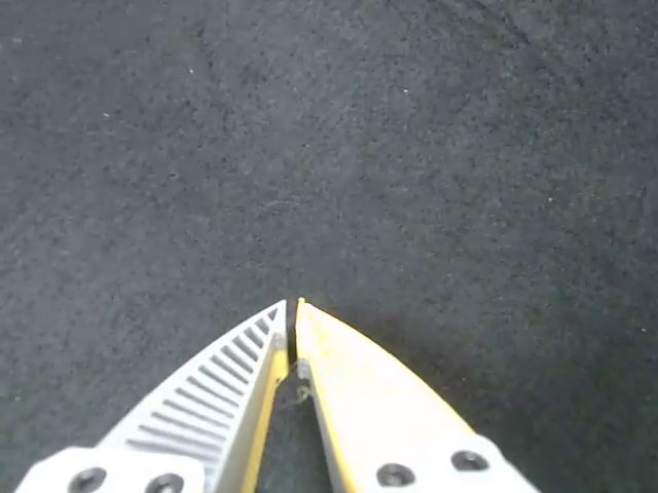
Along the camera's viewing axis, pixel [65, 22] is 161 millimeters out.
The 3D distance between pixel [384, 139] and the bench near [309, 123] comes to 25 millimeters.
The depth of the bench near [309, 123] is 156 millimeters.
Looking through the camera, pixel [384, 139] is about 156 millimeters away.
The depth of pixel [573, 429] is 142 millimeters.
